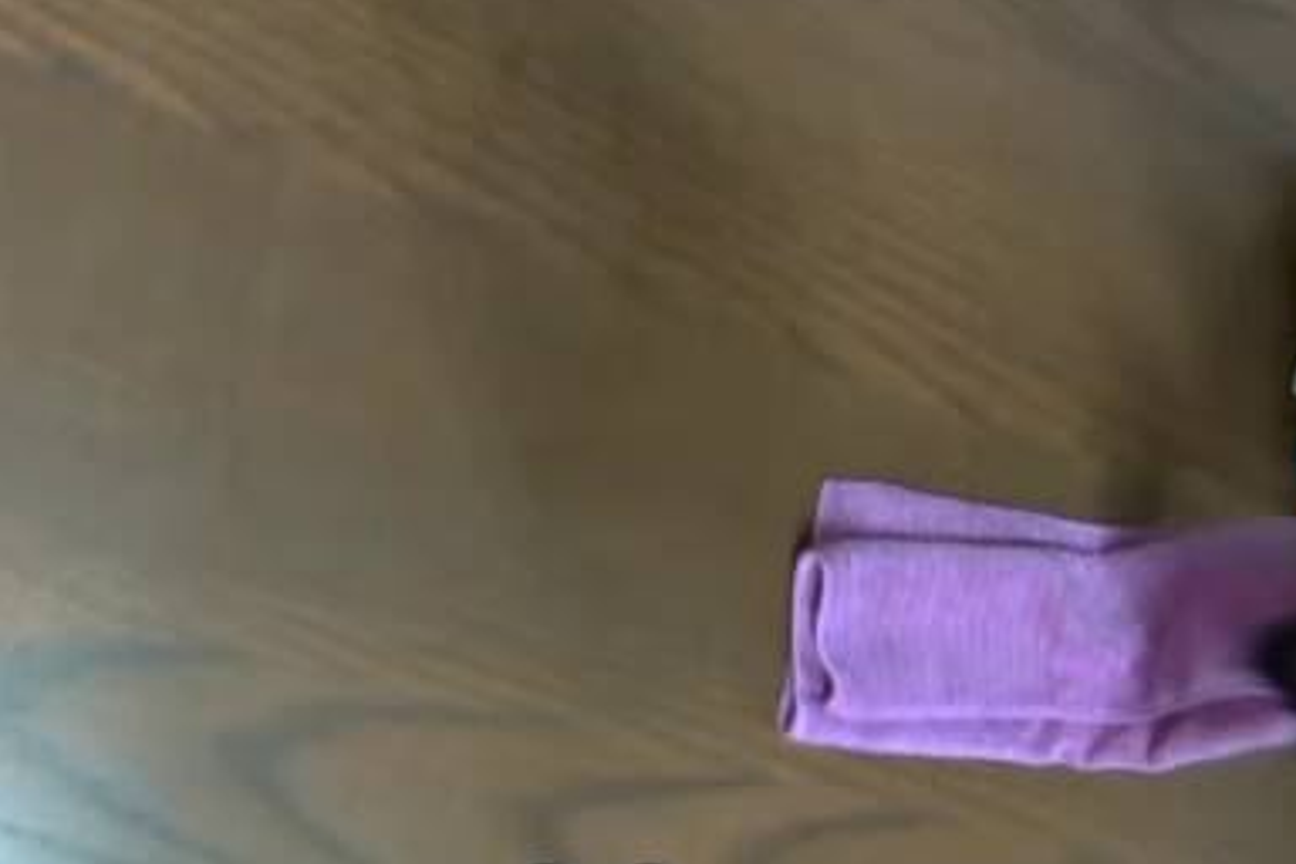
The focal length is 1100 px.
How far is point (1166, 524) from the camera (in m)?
0.555
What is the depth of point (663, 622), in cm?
45.7
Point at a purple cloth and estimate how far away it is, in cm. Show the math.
Pixel: (1010, 636)
Edge pixels: (1085, 768), (1102, 529)
Apparent size = sqrt((1102 - 1085)^2 + (768 - 529)^2) = 240 px
True size: about 11.5 cm
Distance = focal length * true size / apparent size = 1100 * 11.5 / 240 = 52.7 cm
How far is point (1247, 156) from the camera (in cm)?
58.8
